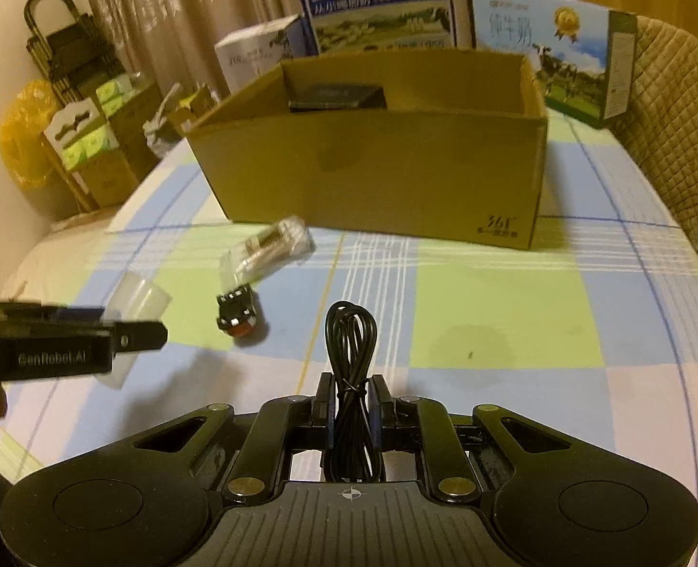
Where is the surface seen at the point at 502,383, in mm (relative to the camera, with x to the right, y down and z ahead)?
(104, 67, 220)

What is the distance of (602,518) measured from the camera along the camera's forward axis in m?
0.038

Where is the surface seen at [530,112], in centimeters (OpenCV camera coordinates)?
(16.4, -15.6, 26.9)

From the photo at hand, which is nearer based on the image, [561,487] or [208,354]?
[561,487]

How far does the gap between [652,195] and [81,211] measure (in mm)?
1803

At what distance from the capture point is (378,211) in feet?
1.055

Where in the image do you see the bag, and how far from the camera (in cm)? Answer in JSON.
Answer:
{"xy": [270, 246], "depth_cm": 33.4}

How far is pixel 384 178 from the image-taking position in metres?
0.291

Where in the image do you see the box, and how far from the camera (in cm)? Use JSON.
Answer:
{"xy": [375, 172], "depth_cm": 28.7}

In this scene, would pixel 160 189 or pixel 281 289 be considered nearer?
pixel 281 289

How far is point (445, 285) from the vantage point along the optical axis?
287mm

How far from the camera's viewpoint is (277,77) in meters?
0.431

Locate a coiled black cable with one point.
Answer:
[351, 344]

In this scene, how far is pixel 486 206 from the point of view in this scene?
0.275m

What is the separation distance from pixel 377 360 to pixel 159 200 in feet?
1.467

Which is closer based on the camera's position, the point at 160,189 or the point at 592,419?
the point at 592,419

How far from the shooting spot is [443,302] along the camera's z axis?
277 mm

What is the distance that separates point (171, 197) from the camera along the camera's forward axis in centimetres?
49.7

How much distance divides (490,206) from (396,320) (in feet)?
0.397

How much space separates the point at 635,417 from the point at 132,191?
1.446m
